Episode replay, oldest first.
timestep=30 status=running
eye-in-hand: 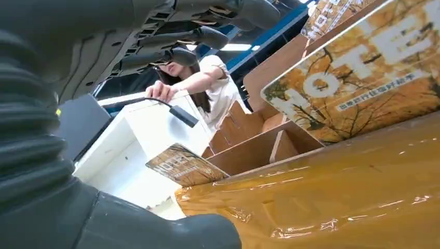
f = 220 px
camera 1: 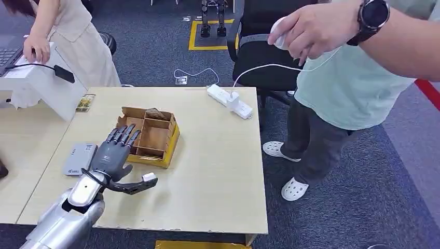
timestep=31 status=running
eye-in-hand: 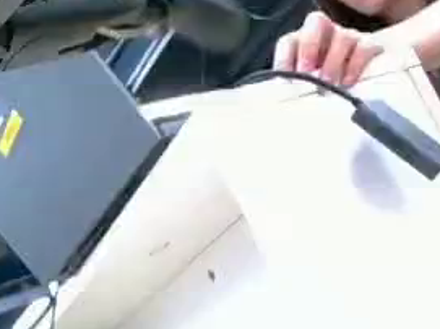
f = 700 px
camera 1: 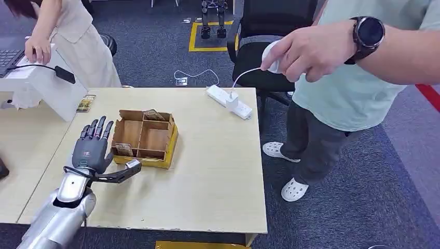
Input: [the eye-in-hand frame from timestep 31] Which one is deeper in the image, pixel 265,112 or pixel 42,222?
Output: pixel 42,222
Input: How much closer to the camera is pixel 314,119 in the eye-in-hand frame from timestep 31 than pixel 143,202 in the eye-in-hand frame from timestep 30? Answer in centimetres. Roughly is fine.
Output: 32 centimetres
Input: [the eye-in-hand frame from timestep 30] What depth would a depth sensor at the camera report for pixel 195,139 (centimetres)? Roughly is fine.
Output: 56 centimetres
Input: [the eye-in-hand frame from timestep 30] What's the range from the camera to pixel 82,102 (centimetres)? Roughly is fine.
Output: 52 centimetres
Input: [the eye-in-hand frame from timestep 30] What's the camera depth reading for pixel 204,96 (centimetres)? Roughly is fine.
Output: 91 centimetres
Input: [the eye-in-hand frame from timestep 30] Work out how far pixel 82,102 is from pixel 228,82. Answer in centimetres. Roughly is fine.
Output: 59 centimetres
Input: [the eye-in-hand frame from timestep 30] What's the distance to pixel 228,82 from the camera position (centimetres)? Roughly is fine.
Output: 98 centimetres
